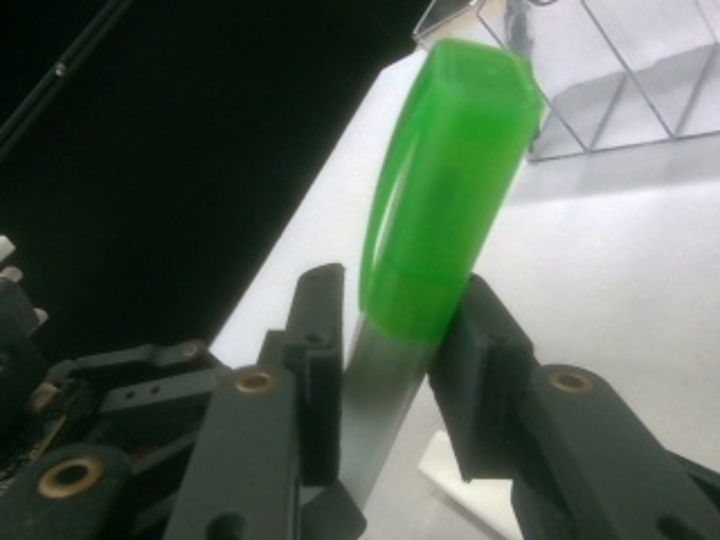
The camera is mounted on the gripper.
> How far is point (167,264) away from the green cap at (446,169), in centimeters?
About 115.0 cm.
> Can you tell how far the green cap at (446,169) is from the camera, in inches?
About 2.5 in.
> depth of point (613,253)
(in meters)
About 0.213 m.
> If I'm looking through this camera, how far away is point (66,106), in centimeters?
About 103.5 cm.
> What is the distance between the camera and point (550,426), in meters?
About 0.063 m.
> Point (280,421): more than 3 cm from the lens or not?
Yes.
